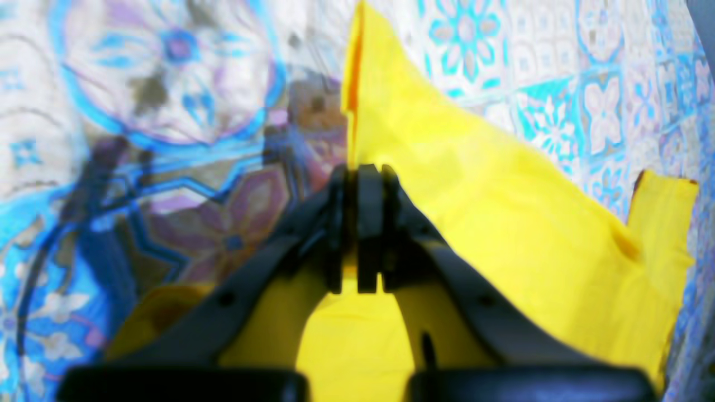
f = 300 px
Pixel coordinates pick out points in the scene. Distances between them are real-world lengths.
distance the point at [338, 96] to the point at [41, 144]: 5.0 inches
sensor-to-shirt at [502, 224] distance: 9.1 inches
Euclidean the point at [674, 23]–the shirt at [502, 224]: 16.6 inches
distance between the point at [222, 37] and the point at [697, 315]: 30.6 inches
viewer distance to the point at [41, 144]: 4.5 inches
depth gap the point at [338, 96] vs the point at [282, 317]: 3.6 inches
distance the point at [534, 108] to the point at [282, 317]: 10.4 inches
